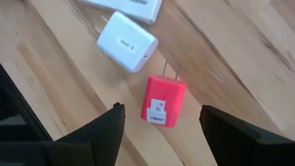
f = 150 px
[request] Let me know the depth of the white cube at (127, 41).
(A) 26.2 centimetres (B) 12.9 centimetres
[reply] (B) 12.9 centimetres
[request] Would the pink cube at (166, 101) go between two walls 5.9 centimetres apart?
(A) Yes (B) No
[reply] (A) Yes
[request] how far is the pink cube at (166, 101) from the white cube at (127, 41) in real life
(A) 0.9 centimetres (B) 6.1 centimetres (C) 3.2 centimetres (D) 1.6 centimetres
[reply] (B) 6.1 centimetres
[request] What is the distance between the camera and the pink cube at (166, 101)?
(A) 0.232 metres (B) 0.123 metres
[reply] (B) 0.123 metres
